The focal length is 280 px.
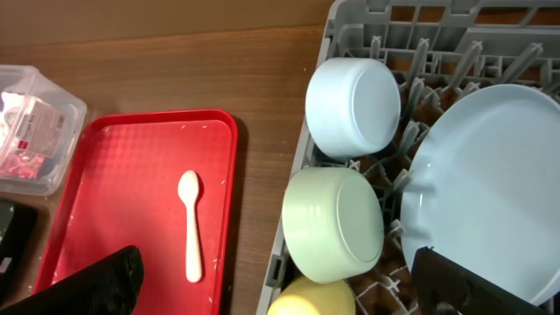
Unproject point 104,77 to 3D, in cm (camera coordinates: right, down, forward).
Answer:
(-34.0, -15.6, 55.5)

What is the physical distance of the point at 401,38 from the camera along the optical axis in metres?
0.386

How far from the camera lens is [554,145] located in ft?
0.622

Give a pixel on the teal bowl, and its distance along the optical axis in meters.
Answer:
[332,222], 0.239 meters

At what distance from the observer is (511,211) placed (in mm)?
214

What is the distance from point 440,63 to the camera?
0.381 m

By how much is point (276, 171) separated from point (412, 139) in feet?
0.603

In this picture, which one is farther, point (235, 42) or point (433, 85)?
point (235, 42)

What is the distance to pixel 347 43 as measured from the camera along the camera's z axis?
0.389 m

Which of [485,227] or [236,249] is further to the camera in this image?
[236,249]

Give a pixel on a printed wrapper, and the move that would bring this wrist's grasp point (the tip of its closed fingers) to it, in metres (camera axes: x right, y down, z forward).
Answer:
(25, 131), offset (-0.381, -0.073, 0.331)

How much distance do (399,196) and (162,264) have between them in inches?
13.06

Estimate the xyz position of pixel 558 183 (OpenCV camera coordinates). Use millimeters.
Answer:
(187, 18, 187)

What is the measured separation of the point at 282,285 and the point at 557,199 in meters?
0.226

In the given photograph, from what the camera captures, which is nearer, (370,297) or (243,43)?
(370,297)

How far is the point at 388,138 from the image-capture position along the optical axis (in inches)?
12.04

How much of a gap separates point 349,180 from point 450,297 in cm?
19.3

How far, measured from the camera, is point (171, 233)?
16.22 inches

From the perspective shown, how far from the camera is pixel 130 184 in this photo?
1.497ft
